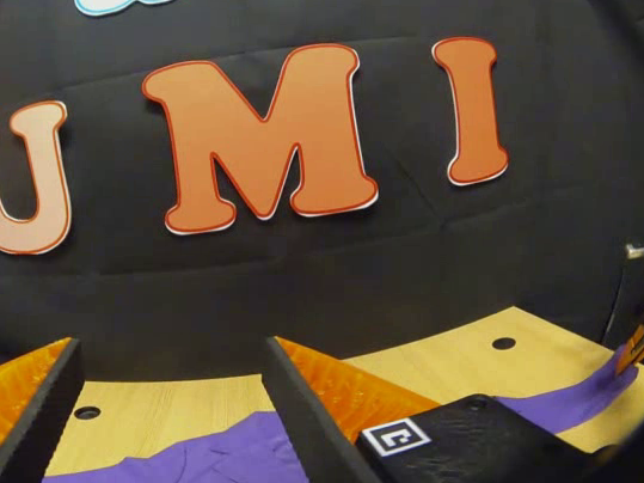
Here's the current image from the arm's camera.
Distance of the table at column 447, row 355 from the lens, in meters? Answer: Seen from the camera, the table at column 447, row 355 lies at a depth of 0.793 m.
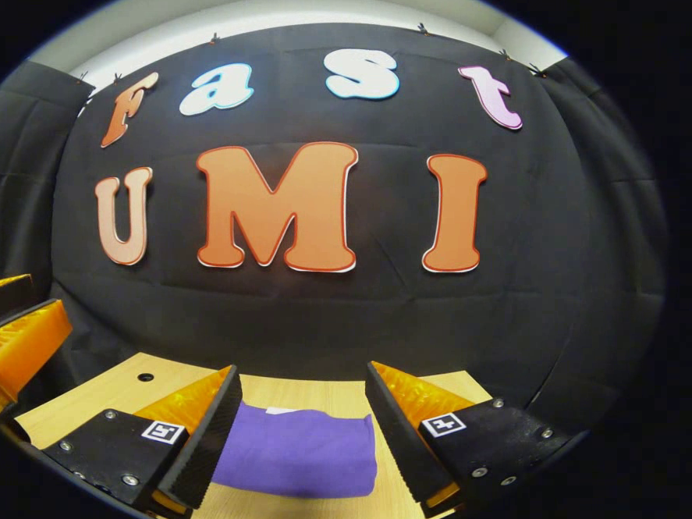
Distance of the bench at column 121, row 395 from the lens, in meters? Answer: Seen from the camera, the bench at column 121, row 395 lies at a depth of 0.341 m.
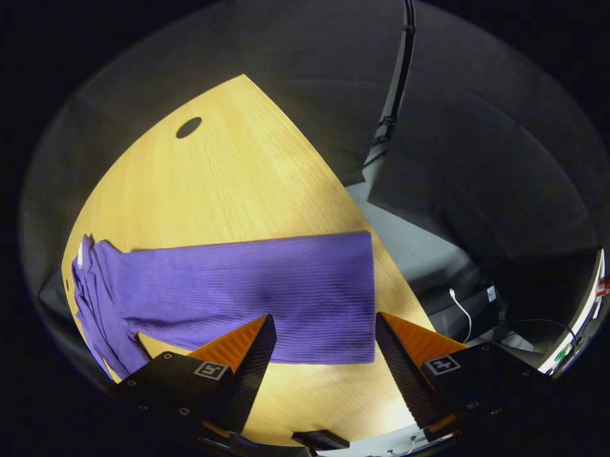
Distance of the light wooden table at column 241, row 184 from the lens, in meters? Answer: Seen from the camera, the light wooden table at column 241, row 184 lies at a depth of 0.209 m.
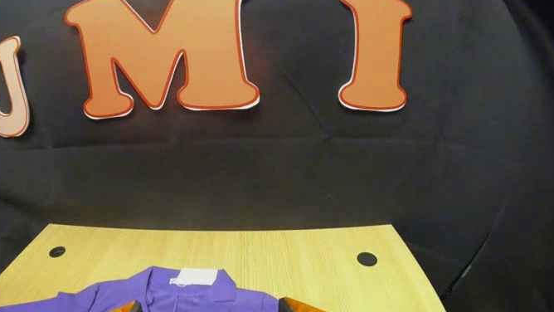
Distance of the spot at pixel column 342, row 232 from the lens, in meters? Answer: Seen from the camera, the spot at pixel column 342, row 232 lies at a depth of 0.710 m.
